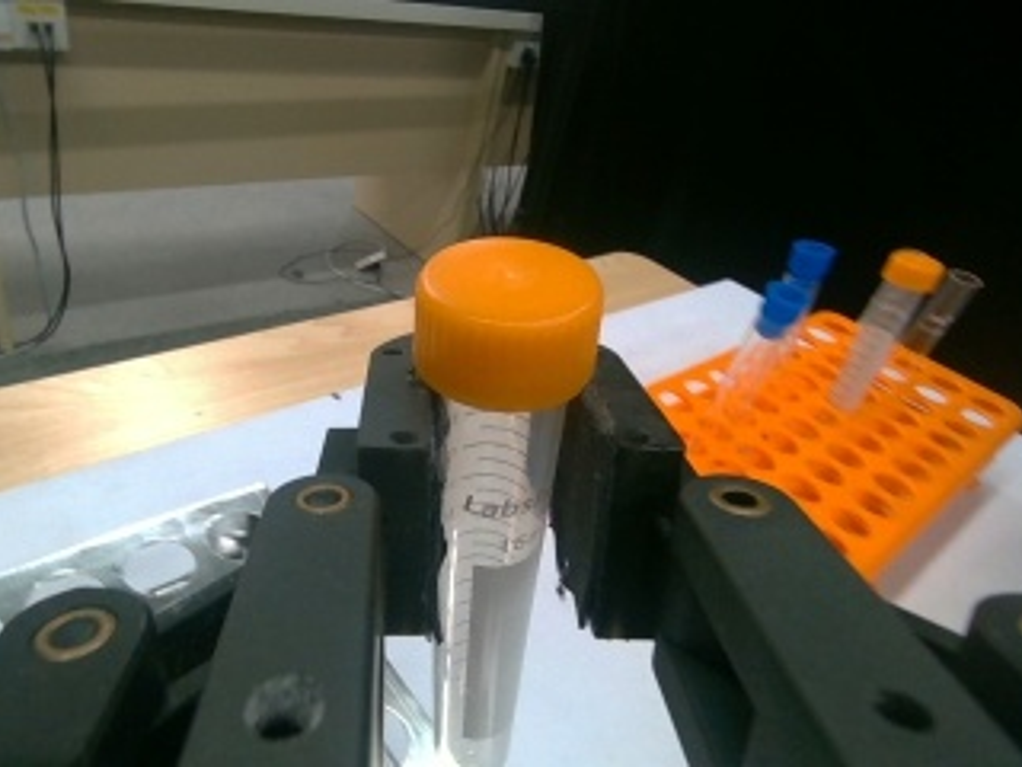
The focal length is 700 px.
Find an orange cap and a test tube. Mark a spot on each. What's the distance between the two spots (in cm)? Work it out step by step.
Orange cap: pixel (509, 292), depth ≈ 8.7 cm
Test tube: pixel (915, 273), depth ≈ 31.4 cm
Gap across the image ≈ 22.0 cm
Depth gap = 31.4 − 8.7 = 22.7 cm
Straight-line distance = √(gap across the image² + depth gap²) = √(22.0² + 22.7²) = 31.6 cm
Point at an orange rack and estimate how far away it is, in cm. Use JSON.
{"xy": [873, 464], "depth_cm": 32.2}
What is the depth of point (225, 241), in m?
2.03
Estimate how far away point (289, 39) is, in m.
1.42
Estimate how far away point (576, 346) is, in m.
0.09
